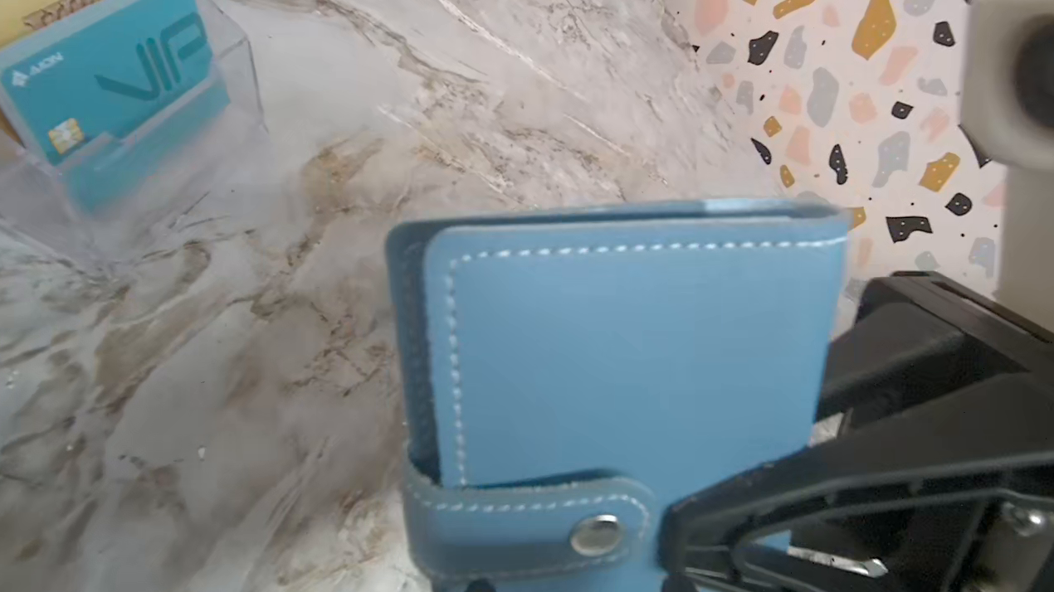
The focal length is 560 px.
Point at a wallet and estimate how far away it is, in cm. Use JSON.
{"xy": [610, 376], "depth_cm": 9.5}
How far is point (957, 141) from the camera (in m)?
0.585
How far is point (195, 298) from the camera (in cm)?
22.4
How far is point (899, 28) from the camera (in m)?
0.600
